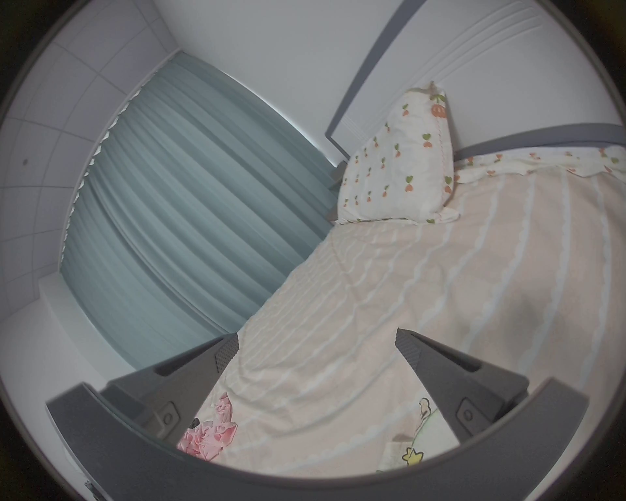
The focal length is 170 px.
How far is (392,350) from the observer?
221 mm

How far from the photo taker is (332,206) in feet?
4.506

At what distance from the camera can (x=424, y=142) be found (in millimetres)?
334

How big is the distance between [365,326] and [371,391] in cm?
12.5

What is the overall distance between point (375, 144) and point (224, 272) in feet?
4.293

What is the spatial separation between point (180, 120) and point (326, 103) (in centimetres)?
127.0

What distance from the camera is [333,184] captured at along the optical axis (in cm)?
127.6

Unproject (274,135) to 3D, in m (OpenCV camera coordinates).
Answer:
(-0.300, -0.907, 1.152)

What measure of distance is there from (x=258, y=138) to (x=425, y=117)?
121.1 centimetres

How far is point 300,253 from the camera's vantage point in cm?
133.0

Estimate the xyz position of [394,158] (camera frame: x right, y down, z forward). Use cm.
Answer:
(24.7, -27.9, 44.0)

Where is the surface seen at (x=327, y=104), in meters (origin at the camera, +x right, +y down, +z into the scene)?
(0.079, -0.757, 0.702)

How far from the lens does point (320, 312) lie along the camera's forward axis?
0.468 m

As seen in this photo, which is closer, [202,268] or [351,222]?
[351,222]

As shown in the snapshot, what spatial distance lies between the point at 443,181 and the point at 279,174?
113.5 centimetres

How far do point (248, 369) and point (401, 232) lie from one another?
0.691 metres

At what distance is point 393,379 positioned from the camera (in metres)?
0.185

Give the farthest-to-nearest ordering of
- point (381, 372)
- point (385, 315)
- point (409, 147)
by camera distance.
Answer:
point (409, 147)
point (385, 315)
point (381, 372)

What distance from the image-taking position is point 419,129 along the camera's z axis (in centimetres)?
33.7

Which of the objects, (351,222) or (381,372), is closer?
(381,372)

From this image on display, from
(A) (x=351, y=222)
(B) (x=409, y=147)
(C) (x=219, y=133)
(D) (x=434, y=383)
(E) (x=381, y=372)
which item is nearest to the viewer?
(D) (x=434, y=383)

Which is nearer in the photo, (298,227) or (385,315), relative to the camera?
(385,315)

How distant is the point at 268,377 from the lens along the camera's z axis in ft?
1.325
